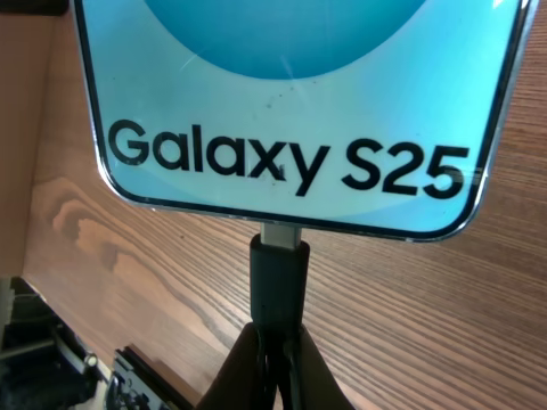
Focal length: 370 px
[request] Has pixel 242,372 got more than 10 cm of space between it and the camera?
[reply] no
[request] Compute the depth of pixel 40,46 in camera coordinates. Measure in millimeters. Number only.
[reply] 668
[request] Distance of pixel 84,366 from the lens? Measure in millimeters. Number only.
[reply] 2071
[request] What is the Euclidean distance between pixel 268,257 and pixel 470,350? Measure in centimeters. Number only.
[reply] 24.4
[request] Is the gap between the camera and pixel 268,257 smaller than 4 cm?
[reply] no
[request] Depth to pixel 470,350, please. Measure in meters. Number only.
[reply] 0.258
